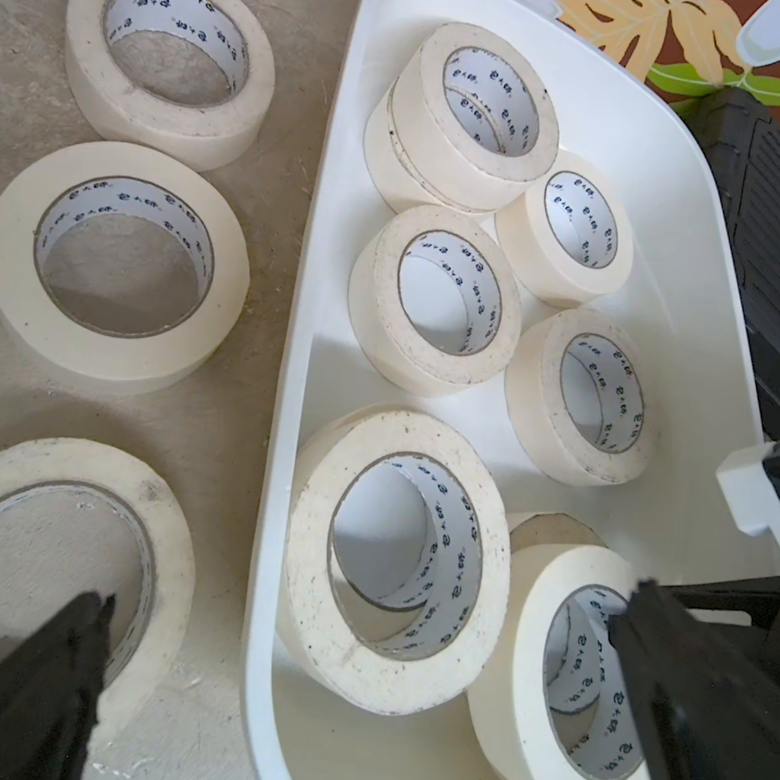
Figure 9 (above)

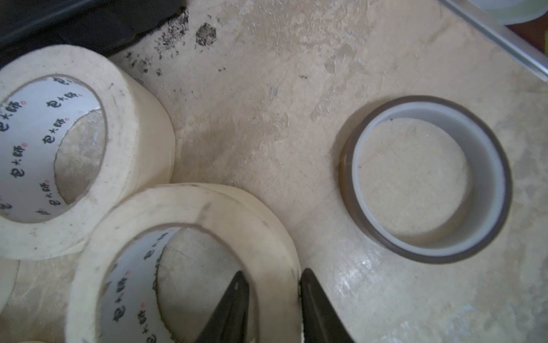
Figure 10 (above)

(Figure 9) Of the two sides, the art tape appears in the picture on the right.
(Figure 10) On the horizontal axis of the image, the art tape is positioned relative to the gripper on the right.
